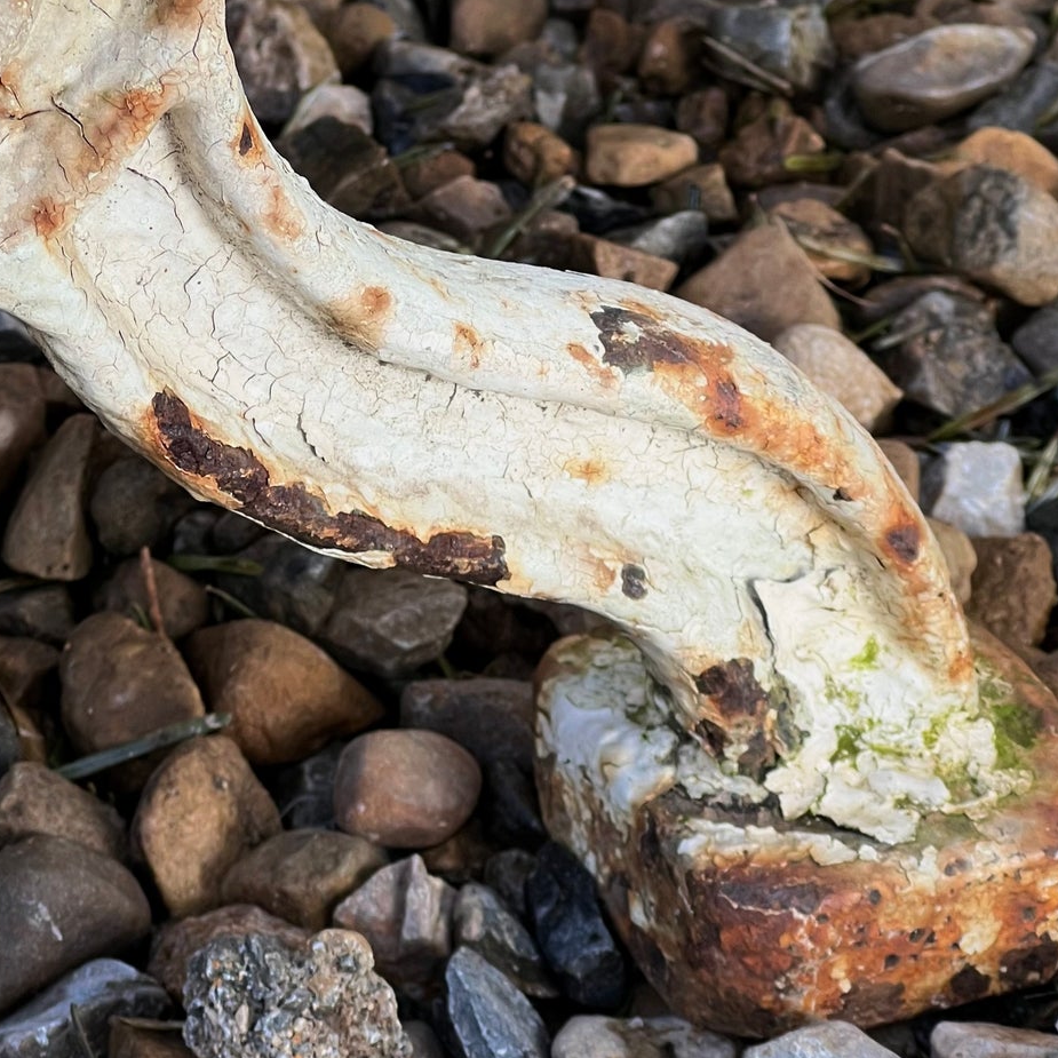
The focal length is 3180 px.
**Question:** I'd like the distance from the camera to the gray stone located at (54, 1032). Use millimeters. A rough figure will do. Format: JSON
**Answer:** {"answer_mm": 327}

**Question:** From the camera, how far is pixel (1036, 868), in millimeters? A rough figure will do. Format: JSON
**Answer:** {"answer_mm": 331}

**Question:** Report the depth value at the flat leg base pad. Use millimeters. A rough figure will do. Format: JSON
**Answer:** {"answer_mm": 327}

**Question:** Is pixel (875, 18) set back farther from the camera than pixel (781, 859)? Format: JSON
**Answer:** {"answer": true}

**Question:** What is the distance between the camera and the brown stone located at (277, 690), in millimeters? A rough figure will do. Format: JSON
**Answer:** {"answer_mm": 369}

